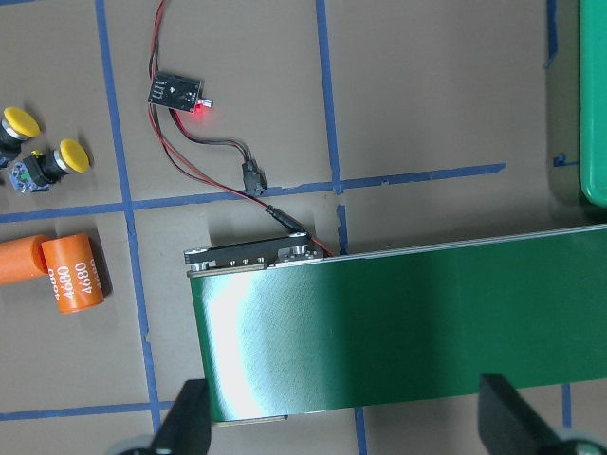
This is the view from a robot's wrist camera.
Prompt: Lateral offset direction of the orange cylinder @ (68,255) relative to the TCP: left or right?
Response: Easy: left.

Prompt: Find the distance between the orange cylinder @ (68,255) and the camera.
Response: Depth: 47.4 cm.

